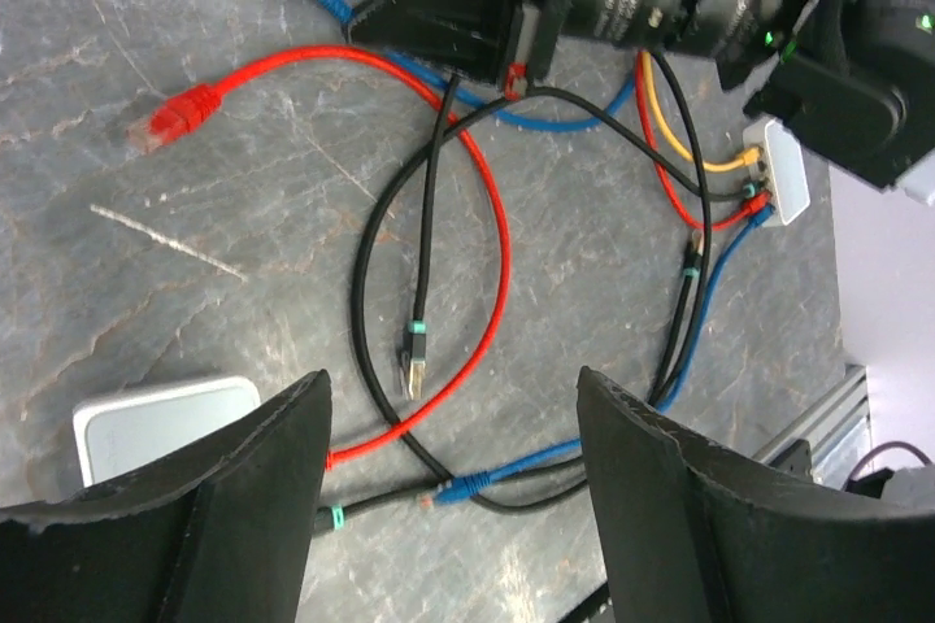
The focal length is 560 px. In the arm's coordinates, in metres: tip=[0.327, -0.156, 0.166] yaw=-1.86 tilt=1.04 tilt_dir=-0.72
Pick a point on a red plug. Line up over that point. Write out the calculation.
Red plug: at (191, 107)
Where the gripper would land: (271, 356)
Gap right in the image: about -0.042 m
Gap up in the image: about 0.109 m
Image right, in the arm's axes = (cos(yaw), sin(yaw)) = (cos(-1.86), sin(-1.86)) = (-0.285, -0.958)
Image up, in the arm's axes = (-sin(yaw), cos(yaw)) = (0.958, -0.285)
Move = gap right * image right + gap up * image up = -0.042 * (-0.285, -0.958) + 0.109 * (0.958, -0.285) = (0.116, 0.009) m
Goal = tip + move = (0.327, -0.156) + (0.116, 0.009) = (0.443, -0.147) m
Distance to move = sqrt(0.116^2 + 0.009^2) = 0.116 m
Lined up before the move (within 0.02 m)? 0.116 >= 0.02, so no
